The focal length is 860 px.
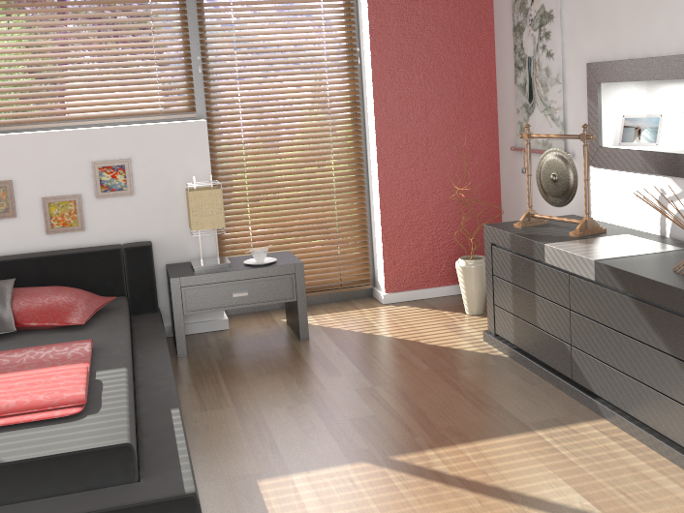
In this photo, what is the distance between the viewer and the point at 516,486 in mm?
2835

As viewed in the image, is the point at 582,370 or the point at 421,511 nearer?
the point at 421,511

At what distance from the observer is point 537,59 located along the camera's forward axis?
4671 mm

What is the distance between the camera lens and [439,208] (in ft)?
17.4

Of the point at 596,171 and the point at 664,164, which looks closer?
the point at 664,164

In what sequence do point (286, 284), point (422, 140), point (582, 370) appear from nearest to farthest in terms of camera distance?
1. point (582, 370)
2. point (286, 284)
3. point (422, 140)

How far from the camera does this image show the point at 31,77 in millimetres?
4743

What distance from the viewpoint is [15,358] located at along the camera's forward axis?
3458 mm

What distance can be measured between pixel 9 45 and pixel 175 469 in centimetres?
300

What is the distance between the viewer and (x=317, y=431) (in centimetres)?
341

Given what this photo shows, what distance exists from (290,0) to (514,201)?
181 centimetres

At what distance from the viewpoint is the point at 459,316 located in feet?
16.1

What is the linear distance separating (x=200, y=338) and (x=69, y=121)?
1.44 m

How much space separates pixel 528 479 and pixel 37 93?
3.43 metres

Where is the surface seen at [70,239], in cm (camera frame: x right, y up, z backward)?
(-148, 9, -469)

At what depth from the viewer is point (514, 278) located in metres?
4.01

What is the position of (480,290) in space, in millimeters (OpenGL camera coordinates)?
(780, -193, -4856)

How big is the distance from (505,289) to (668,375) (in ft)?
4.20

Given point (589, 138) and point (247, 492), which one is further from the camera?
point (589, 138)

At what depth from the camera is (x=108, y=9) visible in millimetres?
4785

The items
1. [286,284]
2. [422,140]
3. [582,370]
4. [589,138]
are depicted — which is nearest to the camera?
[582,370]

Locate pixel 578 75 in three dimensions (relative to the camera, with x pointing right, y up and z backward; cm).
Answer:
(120, 92, -430)

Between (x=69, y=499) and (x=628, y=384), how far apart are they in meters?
1.96
